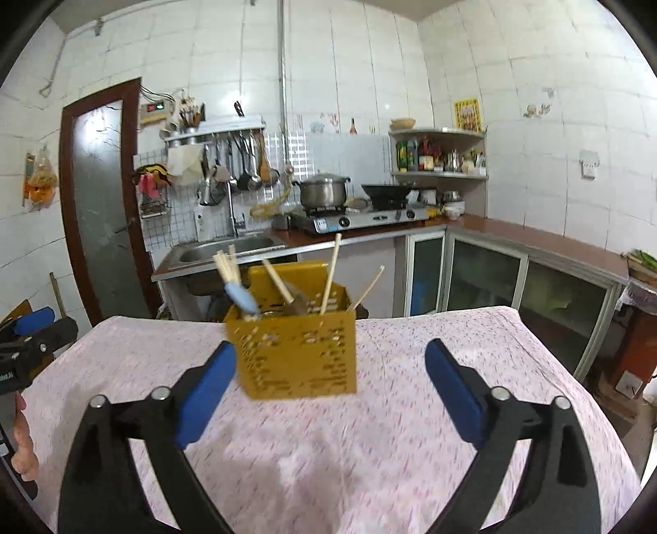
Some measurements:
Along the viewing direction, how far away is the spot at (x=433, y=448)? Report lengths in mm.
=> 211 millimetres
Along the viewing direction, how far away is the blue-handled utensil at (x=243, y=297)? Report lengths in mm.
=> 318 millimetres
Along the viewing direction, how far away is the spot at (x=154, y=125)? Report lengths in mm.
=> 1043 millimetres
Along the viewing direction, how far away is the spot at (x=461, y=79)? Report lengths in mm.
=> 1404 millimetres
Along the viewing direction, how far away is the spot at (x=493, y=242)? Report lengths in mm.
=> 1100 millimetres
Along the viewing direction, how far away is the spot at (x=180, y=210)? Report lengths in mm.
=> 1283 millimetres
